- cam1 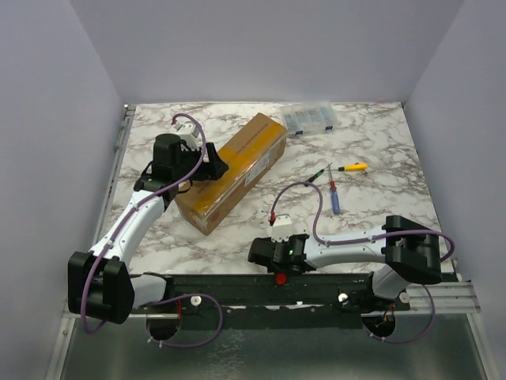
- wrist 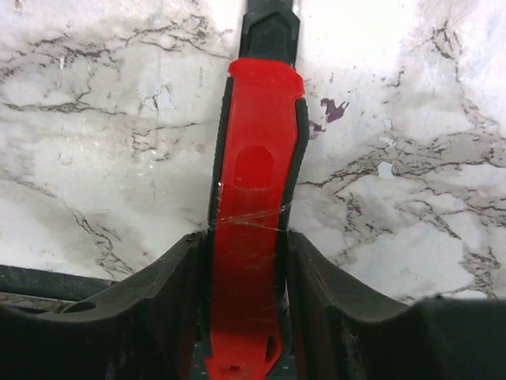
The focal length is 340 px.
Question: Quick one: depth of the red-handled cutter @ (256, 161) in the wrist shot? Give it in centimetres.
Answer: 12 cm

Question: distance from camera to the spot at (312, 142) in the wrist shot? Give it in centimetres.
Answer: 14 cm

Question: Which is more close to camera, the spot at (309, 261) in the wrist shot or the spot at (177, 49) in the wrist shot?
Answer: the spot at (309, 261) in the wrist shot

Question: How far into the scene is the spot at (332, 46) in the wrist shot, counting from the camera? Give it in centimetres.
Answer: 12 cm

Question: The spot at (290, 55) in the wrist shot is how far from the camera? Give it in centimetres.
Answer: 12 cm

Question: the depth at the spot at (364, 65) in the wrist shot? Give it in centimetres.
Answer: 13 cm

